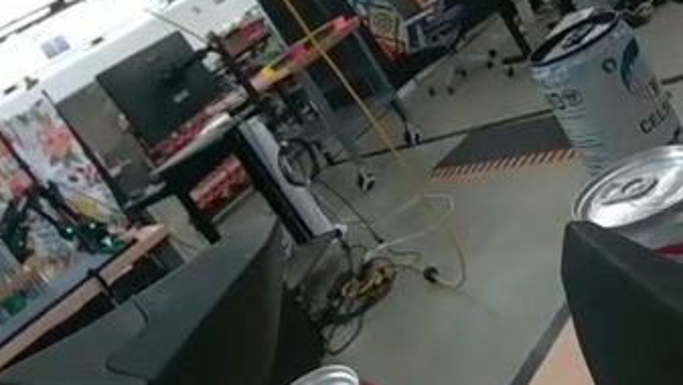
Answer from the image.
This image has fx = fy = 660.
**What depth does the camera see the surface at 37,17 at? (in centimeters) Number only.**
428.7

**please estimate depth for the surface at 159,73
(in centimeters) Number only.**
319.0

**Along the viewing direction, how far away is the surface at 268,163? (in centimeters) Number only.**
353.1

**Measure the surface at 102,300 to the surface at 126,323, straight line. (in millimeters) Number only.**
2936

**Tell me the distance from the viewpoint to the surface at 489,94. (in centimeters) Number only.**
444.6

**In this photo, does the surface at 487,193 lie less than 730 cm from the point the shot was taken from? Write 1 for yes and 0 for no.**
1

